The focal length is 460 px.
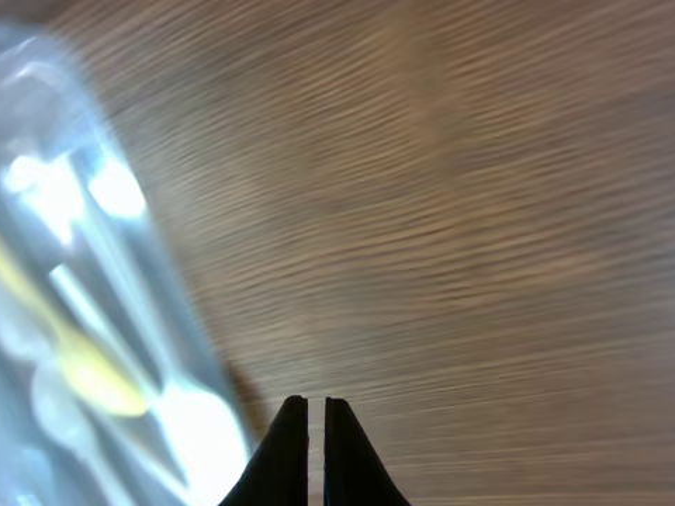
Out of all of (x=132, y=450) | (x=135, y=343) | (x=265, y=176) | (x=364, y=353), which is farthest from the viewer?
(x=132, y=450)

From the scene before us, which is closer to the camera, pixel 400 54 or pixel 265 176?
pixel 400 54

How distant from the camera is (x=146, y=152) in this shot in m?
0.169

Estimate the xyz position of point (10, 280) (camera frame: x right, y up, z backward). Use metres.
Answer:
(-0.154, -0.013, -0.206)

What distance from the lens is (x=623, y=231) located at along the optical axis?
0.484ft

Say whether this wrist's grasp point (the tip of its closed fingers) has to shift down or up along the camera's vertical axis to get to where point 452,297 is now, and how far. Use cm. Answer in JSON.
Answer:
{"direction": "up", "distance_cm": 1.9}

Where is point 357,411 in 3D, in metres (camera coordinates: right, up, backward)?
(0.009, -0.068, -0.196)

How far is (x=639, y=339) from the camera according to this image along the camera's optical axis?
0.160m

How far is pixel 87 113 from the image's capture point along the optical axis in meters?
0.167

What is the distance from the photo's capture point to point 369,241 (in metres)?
0.165

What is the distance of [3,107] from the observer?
17.4 cm

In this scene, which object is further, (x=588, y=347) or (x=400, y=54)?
(x=588, y=347)

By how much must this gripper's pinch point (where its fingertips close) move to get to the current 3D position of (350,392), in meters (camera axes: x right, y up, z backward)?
(0.010, -0.024, -0.098)

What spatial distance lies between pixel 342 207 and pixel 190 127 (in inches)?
2.45

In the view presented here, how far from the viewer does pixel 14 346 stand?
22.2cm

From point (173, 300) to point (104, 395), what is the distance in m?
0.076

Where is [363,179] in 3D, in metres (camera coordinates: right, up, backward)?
(0.009, 0.025, -0.157)

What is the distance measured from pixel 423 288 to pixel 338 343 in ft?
0.139

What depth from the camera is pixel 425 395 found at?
0.610ft

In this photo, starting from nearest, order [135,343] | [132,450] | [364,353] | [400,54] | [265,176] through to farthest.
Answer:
[400,54]
[265,176]
[364,353]
[135,343]
[132,450]

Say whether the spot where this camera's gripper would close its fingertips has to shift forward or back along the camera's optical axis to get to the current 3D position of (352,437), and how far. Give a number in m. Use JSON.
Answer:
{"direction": "back", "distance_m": 0.022}

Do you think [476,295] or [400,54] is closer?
[400,54]

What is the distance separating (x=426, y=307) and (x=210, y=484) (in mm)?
151

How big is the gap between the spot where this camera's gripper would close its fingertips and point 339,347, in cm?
9.1

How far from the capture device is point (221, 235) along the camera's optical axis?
0.177 meters

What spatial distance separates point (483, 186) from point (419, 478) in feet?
0.435

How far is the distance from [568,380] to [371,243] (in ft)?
0.289
